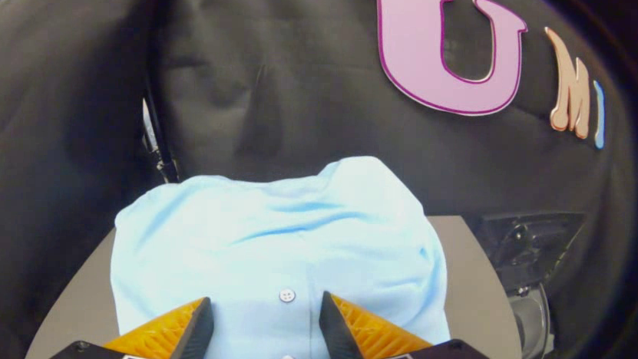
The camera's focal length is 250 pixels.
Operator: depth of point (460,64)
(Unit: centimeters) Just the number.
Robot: 31.8
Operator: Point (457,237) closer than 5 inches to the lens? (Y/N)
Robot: N
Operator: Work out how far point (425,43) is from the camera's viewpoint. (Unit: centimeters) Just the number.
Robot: 30.5
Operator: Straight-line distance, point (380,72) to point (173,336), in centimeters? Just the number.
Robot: 40.9
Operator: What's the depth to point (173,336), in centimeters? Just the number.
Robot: 7.5
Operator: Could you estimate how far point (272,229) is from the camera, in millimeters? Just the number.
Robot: 178
